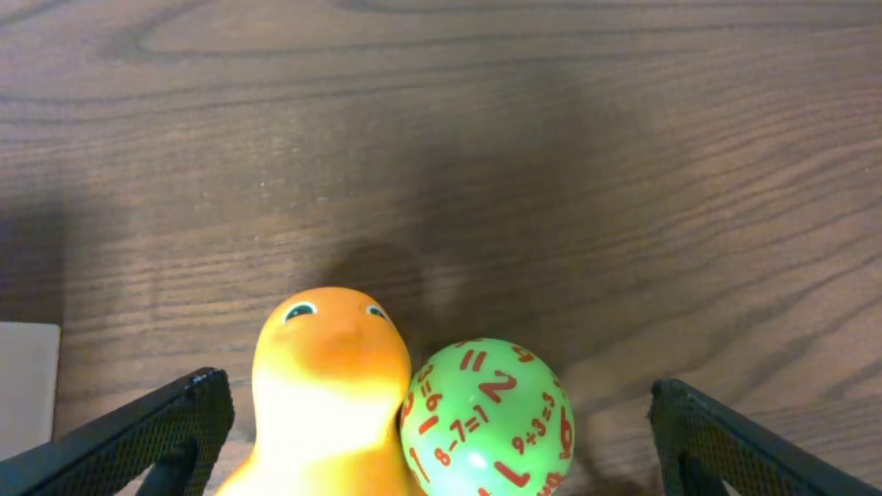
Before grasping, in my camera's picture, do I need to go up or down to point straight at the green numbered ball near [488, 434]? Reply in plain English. The answer is down.
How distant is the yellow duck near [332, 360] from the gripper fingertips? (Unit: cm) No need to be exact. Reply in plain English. Distance is 7 cm.
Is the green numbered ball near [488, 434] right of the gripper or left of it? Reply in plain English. Right, as far as I can tell.
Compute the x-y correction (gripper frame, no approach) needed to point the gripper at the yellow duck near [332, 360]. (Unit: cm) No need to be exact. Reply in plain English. Move 4 cm left and 3 cm down.
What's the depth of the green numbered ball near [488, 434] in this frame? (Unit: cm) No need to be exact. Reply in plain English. Close to 14 cm.
